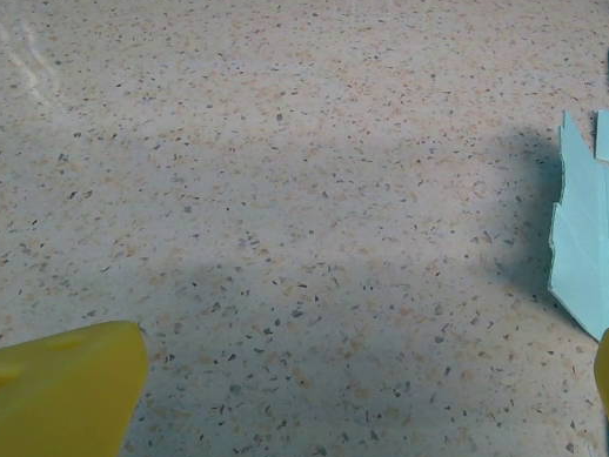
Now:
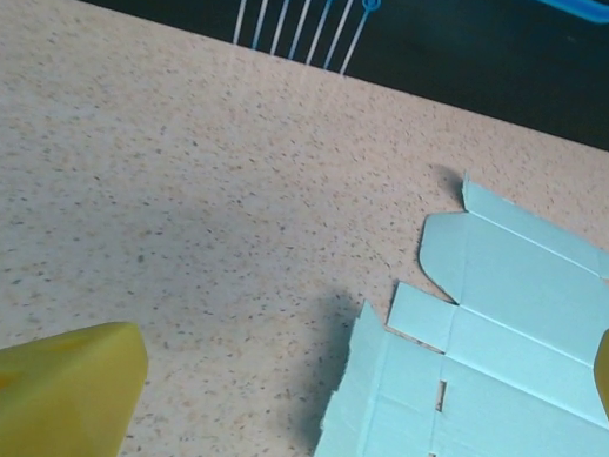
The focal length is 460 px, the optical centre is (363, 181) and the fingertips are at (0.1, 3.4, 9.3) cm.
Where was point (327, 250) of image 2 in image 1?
[493, 91]
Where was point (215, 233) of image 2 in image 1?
[357, 87]
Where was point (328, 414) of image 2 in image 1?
[556, 231]
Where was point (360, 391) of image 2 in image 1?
[588, 219]
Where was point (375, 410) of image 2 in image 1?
out of view
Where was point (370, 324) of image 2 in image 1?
[579, 146]
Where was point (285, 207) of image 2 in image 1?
[430, 57]
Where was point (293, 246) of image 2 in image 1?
[450, 90]
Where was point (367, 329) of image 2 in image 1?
[576, 147]
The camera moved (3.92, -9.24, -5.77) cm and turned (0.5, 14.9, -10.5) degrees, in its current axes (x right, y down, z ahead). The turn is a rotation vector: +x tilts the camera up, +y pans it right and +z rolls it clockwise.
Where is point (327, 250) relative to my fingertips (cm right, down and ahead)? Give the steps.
Match in image 1: (493, 91)
Lens distortion: small
Without the rotation = (493, 91) rotated by (-0.5, -14.9, 10.5) degrees = (384, 112)
Disparity in y = 112 - 250 = -138 px
Pixels from centre = 112 - 181 = -69 px
Depth = (focal length · move down - pixels from centre · move ahead) / disparity = (460 · (-9.24) - (-69) · (-5.77)) / (-138) = (-4250.4 - 398.13) / (-138) = -4648.53 / (-138) = 33.7 cm
Right of the camera = (x - centre x) · depth / focal length = (327 - 363) · 33.7 / 460 = -2.6 cm
Down from the camera = (y - centre y) · depth / focal length = (250 - 181) · 33.7 / 460 = 5.1 cm
From the fingertips = (right, down, depth) - fingertips = (-2.6, 5.1, 33.7) - (0.1, 3.4, 9.3) = (-2.7, 1.7, 24.4) cm
Between the fingers? no
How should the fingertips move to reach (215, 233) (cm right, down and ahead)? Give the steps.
Match in image 1: (357, 87)
Lens distortion: small
Without the rotation = (357, 87) rotated by (-0.5, -14.9, 10.5) degrees = (253, 77)
Disparity in y = 77 - 233 = -156 px
Pixels from centre = 77 - 181 = -104 px
Depth = (focal length · move down - pixels from centre · move ahead) / disparity = (460 · (-9.24) - (-104) · (-5.77)) / (-156) = (-4250.4 - 600.08) / (-156) = -4850.48 / (-156) = 31.1 cm
Right of the camera = (x - centre x) · depth / focal length = (215 - 363) · 31.1 / 460 = -10.0 cm
Down from the camera = (y - centre y) · depth / focal length = (233 - 181) · 31.1 / 460 = 3.5 cm
From the fingertips = (right, down, depth) - fingertips = (-10.0, 3.5, 31.1) - (0.1, 3.4, 9.3) = (-10.1, 0.1, 21.8) cm
Between the fingers? no
